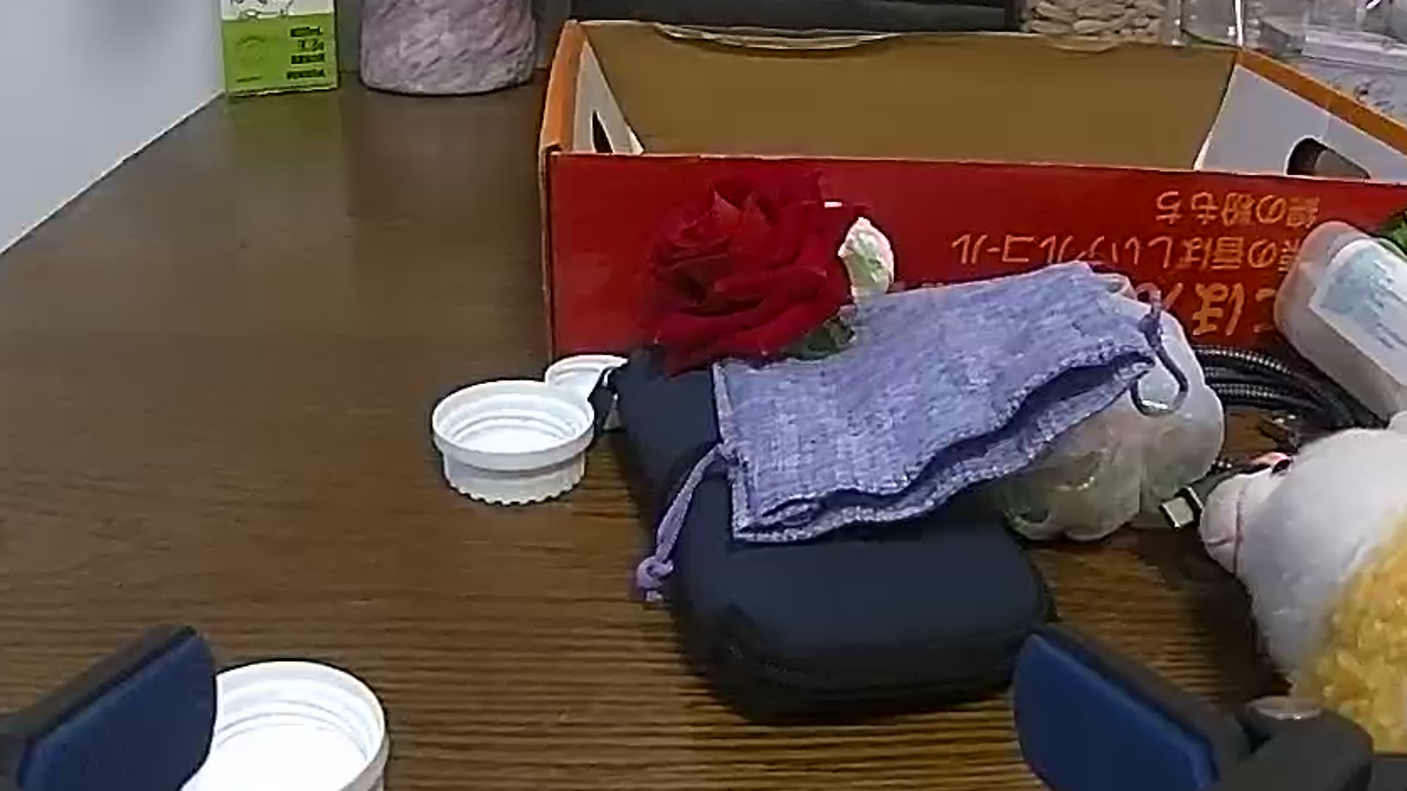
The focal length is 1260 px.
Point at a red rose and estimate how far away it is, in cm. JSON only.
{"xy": [746, 268], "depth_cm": 30.4}
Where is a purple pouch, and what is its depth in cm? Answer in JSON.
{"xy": [914, 404], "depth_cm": 25.5}
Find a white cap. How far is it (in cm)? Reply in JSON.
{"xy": [285, 754], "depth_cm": 20.5}
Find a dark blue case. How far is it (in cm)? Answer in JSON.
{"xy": [832, 564], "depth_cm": 24.2}
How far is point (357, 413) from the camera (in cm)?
36.1
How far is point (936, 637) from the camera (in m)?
0.228
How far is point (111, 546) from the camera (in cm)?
29.2
